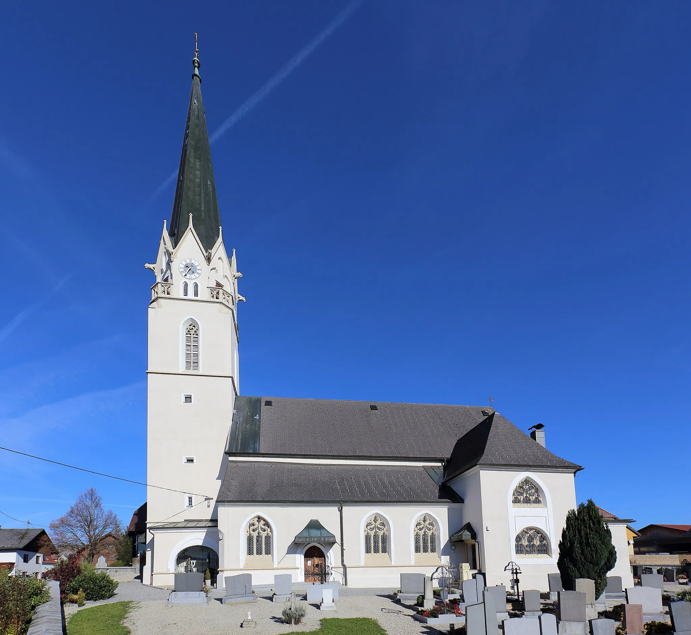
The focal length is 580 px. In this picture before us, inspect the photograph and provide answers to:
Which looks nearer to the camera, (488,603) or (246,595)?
(488,603)

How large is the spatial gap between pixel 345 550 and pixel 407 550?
3384mm

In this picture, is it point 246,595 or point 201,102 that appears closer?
point 246,595

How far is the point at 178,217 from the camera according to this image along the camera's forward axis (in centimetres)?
3856

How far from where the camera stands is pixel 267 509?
1173 inches

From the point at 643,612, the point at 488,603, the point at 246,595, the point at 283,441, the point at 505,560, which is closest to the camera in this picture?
the point at 488,603

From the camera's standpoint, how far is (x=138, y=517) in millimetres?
43969

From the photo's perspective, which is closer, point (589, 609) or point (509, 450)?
point (589, 609)

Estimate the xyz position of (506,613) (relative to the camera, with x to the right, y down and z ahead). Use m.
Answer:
(5.42, 9.95, 19.39)

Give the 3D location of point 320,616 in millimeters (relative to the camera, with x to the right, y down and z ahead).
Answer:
(-864, 10431, 20141)

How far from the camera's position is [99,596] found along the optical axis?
2517cm

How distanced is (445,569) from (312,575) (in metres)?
6.94

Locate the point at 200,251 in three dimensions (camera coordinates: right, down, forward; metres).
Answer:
(-9.39, -4.30, 37.53)

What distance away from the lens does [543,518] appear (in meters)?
29.7

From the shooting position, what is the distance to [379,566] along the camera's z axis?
3014 cm

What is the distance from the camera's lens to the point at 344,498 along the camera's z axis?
31.0 meters

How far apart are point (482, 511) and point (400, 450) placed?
307 inches

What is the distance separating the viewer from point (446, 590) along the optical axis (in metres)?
22.0

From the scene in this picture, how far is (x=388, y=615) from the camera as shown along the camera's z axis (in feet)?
66.4

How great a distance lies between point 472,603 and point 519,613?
1.56 meters

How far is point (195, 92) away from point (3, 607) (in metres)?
38.3

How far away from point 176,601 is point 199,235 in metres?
22.8

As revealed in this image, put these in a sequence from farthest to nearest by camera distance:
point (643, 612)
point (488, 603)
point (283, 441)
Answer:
1. point (283, 441)
2. point (643, 612)
3. point (488, 603)
